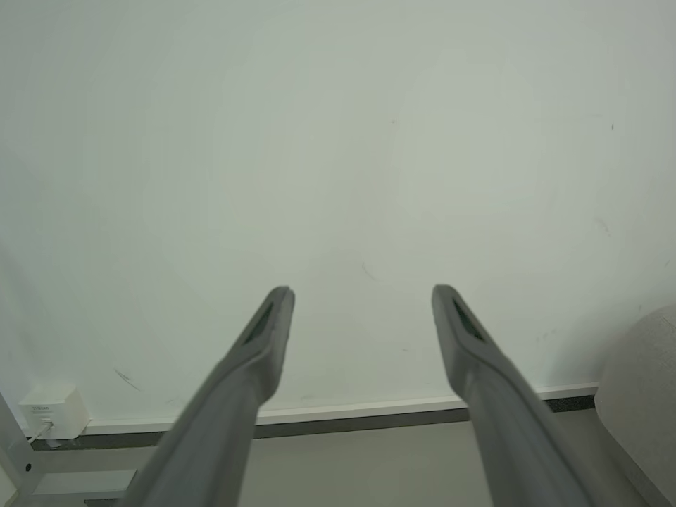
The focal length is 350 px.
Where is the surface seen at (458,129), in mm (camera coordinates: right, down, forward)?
(187, -193, 530)

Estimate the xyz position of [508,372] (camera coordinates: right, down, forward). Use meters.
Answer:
(0.037, 0.026, 0.071)

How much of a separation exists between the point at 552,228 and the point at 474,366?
0.621 m

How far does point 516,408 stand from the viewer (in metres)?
0.063

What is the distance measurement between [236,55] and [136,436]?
0.741 meters

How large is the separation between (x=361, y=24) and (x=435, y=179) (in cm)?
24.5

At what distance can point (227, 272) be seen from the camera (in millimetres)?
601

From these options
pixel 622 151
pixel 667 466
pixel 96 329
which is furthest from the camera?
pixel 96 329

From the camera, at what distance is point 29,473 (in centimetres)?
55.1

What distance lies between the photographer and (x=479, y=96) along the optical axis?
515 mm

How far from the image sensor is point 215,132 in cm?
52.8

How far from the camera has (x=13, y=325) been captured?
0.625 metres

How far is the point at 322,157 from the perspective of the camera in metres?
0.541

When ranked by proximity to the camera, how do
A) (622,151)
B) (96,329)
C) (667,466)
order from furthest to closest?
(96,329) > (622,151) > (667,466)

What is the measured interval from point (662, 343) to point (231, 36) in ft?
2.527

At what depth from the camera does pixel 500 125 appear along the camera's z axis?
529 millimetres

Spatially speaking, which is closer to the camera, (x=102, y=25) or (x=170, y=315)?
(x=102, y=25)

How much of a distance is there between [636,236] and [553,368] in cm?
30.8

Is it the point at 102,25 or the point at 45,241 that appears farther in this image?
the point at 45,241

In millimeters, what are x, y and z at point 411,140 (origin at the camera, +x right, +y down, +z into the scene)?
(115, -176, 535)

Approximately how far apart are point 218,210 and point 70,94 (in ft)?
0.849

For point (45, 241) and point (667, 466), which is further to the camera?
point (45, 241)

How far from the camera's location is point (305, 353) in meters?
0.660
